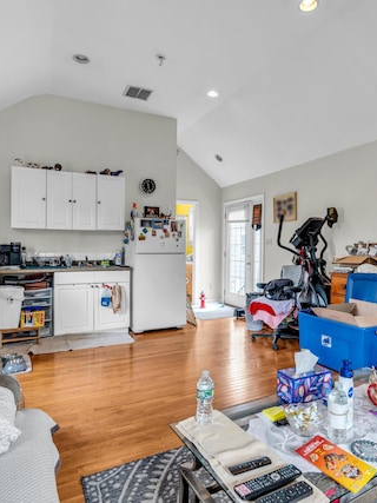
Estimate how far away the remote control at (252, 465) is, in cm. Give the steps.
Edges: (229, 471), (270, 459)
Actual size across the line of sight ≈ 14.3 cm
Size in pixels = √((270 - 229)² + (471 - 459)²) = 43 px
Focal length ≈ 350 px
Distance from the camera = focal length · actual size / size in pixels = 350 · 14.3 / 43 = 116.4 cm
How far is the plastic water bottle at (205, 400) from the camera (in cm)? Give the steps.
Edges: (205, 369), (203, 425)
Actual size across the line of sight ≈ 23.0 cm
Size in pixels = √((205 - 203)² + (425 - 369)²) = 56 px
Distance from the camera = focal length · actual size / size in pixels = 350 · 23.0 / 56 = 143.8 cm
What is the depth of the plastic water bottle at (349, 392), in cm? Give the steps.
Edges: (347, 360), (348, 428)
Actual size across the line of sight ≈ 28.7 cm
Size in pixels = √((348 - 347)² + (428 - 360)²) = 68 px
Distance from the camera = focal length · actual size / size in pixels = 350 · 28.7 / 68 = 147.7 cm
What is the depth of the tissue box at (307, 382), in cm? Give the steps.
Edges: (276, 387), (333, 382)
Actual size across the line of sight ≈ 27.1 cm
Size in pixels = √((333 - 276)² + (387 - 382)²) = 57 px
Distance from the camera = focal length · actual size / size in pixels = 350 · 27.1 / 57 = 166.4 cm
